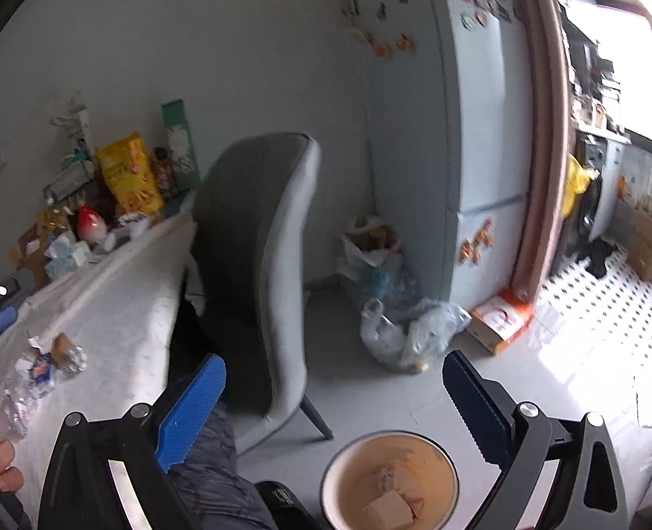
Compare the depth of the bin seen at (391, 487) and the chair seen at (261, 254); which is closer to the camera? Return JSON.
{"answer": "chair"}

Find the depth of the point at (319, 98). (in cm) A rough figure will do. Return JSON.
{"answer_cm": 95}

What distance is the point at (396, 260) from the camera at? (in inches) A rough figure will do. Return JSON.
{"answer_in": 41}

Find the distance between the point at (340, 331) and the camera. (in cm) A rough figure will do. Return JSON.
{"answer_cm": 118}

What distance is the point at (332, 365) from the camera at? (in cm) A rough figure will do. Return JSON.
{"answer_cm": 104}

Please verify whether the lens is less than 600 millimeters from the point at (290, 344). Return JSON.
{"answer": true}

